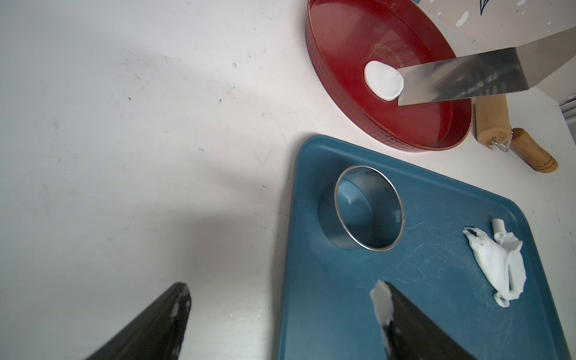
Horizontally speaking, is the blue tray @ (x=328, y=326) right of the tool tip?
yes
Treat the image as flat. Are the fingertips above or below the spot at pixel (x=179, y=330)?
above
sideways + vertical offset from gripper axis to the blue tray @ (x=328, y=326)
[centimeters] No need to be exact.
right by 4 centimeters and down by 9 centimeters
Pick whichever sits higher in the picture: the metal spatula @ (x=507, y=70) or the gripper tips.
the metal spatula @ (x=507, y=70)
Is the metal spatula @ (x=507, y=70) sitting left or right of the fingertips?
right
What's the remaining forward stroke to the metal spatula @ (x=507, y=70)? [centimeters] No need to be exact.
19 centimeters
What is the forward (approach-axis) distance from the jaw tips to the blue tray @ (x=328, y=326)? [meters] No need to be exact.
0.03 meters
